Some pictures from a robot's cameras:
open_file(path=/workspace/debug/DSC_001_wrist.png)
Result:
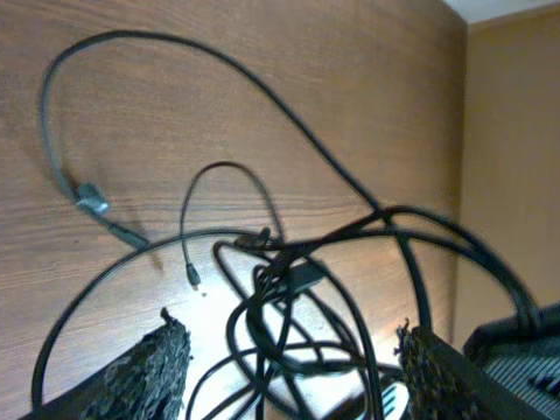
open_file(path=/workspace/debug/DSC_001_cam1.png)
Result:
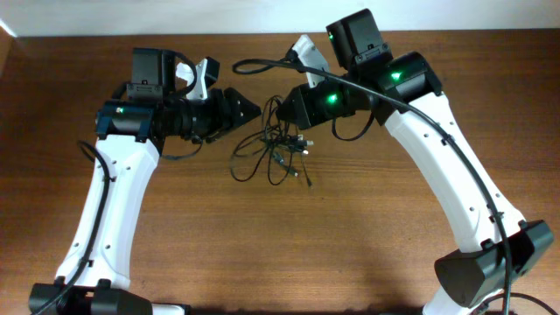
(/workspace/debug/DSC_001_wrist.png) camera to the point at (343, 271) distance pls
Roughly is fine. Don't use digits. fifty-seven centimetres
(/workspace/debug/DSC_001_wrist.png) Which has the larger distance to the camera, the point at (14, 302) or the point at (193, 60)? the point at (193, 60)
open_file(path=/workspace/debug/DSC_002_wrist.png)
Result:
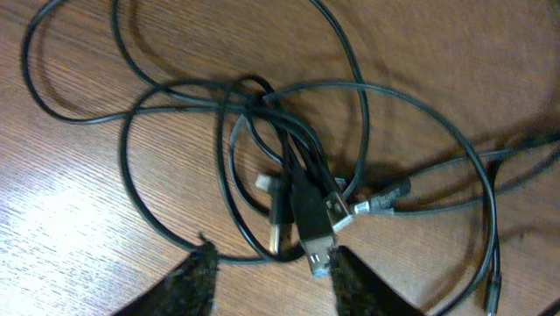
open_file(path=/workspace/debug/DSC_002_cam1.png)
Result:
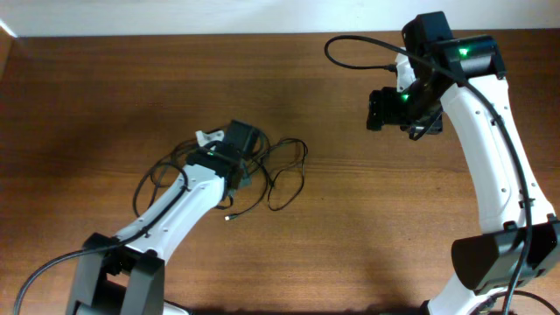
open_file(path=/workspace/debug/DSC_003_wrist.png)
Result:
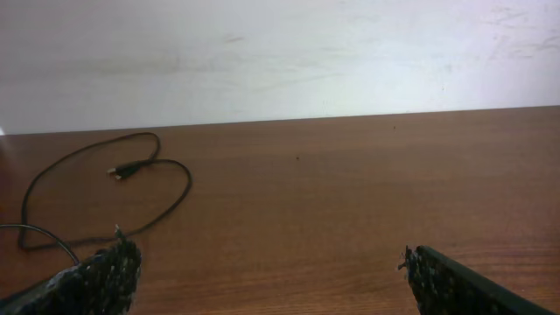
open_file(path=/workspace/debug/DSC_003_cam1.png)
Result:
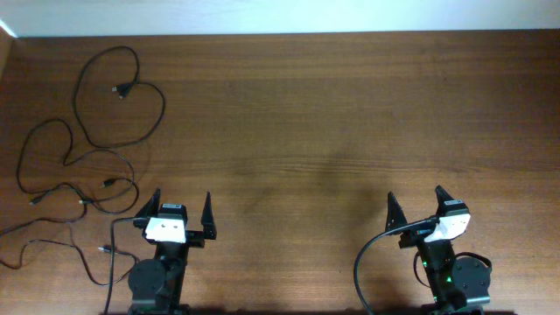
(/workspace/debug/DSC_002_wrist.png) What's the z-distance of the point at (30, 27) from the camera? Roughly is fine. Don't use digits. seventeen centimetres
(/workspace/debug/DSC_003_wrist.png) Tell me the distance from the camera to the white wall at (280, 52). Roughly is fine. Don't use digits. fifty-six centimetres
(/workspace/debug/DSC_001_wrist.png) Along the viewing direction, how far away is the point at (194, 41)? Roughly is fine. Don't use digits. thirty-seven centimetres
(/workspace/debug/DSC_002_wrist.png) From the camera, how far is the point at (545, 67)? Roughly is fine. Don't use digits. fifteen centimetres
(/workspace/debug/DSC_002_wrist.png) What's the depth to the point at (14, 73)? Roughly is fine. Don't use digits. eighteen centimetres
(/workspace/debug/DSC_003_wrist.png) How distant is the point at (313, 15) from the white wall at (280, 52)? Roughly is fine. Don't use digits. nine centimetres
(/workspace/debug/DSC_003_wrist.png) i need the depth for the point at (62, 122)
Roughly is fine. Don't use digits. sixty-one centimetres
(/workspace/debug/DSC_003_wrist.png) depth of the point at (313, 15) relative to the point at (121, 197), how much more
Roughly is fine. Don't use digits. thirteen centimetres
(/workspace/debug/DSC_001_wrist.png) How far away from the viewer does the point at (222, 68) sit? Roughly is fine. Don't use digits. thirty-nine centimetres
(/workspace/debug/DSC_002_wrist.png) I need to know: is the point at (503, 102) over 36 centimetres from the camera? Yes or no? no
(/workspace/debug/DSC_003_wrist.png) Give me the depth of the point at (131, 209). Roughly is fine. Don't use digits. thirty-eight centimetres
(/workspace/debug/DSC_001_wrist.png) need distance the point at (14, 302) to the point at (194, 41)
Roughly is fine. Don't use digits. twenty-seven centimetres
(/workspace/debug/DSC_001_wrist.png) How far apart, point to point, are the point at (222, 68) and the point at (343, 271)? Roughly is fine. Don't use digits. thirty-three centimetres
